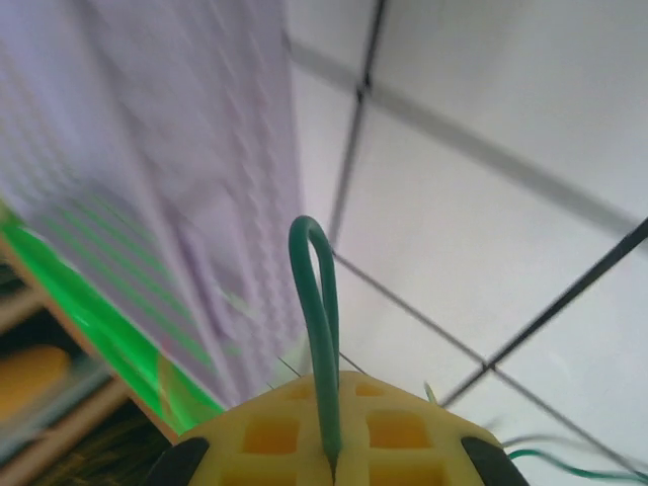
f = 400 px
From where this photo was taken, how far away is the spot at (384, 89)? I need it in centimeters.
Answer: The camera is 14 centimeters from the spot at (384, 89).
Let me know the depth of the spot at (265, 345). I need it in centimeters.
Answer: The spot at (265, 345) sits about 24 centimeters away.
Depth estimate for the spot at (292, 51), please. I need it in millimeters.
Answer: I'd say 160 millimeters.
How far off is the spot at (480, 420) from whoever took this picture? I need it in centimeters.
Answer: About 23 centimeters.
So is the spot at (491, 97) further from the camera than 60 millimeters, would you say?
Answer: Yes
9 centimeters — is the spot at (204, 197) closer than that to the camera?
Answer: No
